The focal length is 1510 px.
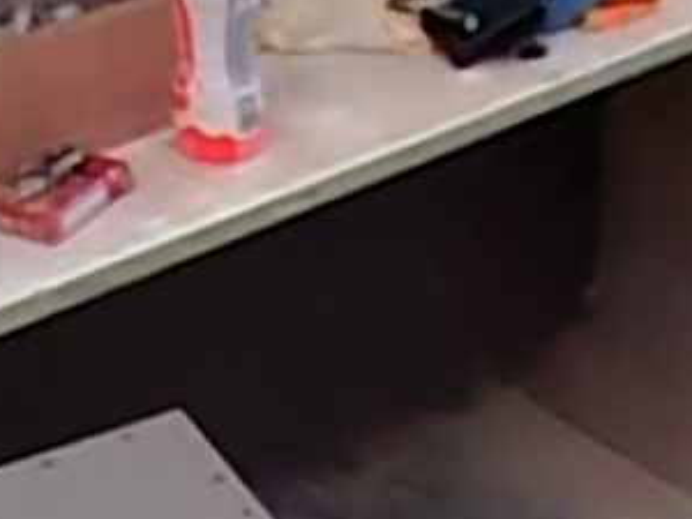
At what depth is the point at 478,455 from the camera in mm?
1867

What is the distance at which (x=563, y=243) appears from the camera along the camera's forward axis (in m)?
1.802

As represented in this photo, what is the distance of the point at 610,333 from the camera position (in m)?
1.963

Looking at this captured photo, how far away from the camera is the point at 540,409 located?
76.30 inches

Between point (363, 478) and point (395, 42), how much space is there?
2.467ft

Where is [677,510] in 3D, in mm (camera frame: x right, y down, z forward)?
(390, 297, 1826)

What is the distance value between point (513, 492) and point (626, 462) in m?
0.174

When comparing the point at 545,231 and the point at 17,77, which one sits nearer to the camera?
the point at 17,77

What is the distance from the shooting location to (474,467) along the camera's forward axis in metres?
1.855

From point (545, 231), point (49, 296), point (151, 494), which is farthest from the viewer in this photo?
point (545, 231)

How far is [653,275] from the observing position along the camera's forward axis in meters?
1.951

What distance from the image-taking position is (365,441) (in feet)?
6.062

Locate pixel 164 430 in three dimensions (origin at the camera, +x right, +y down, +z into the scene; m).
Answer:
(-0.100, 0.094, 0.830)

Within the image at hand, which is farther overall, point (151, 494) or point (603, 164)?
point (603, 164)

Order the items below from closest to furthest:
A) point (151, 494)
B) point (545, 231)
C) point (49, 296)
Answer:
point (151, 494), point (49, 296), point (545, 231)

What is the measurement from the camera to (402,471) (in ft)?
6.036

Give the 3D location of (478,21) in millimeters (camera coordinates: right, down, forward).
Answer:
(103, -186, 1193)

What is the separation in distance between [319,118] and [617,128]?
32.75 inches

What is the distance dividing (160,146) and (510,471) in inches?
36.87

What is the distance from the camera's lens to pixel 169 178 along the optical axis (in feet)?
3.304

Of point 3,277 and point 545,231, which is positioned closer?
point 3,277

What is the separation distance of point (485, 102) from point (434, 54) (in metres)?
0.102

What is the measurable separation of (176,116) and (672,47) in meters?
0.445
